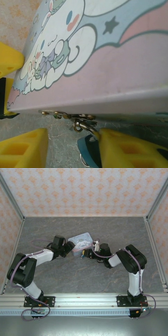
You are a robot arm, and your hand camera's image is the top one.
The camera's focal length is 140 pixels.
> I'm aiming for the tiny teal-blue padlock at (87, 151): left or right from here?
right
